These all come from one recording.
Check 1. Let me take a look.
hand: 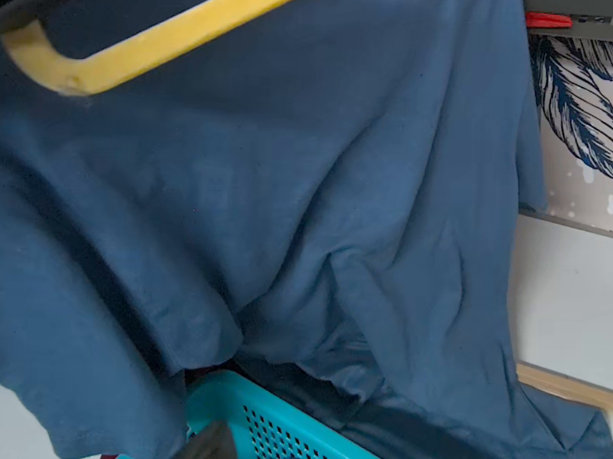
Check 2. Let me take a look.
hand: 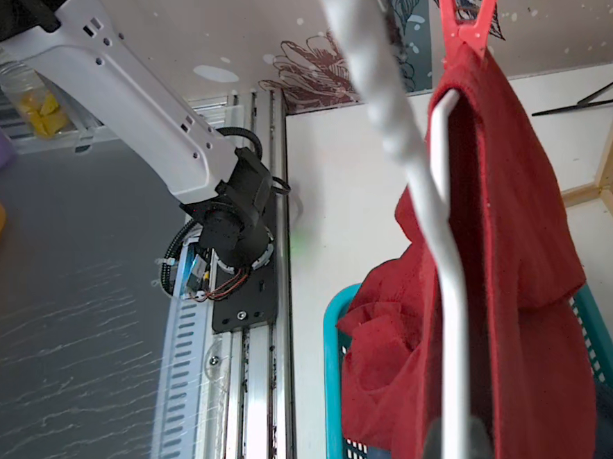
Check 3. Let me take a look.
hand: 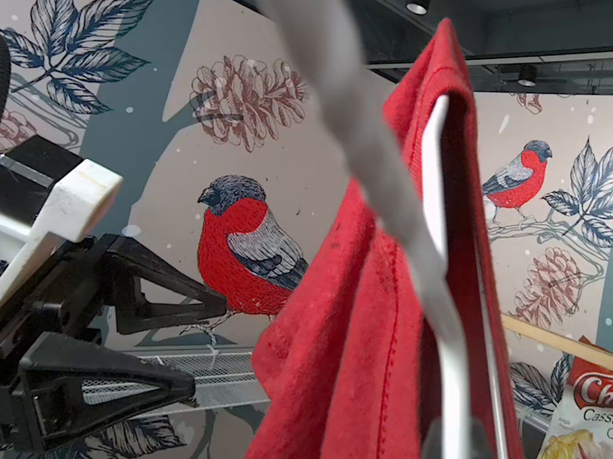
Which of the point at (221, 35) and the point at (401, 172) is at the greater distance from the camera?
the point at (221, 35)
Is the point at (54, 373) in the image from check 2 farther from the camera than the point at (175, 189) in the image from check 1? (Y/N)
Y
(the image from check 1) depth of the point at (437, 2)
~335 millimeters
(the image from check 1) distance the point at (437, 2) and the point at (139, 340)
~310 millimeters
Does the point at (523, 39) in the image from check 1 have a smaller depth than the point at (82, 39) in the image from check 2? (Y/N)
Y
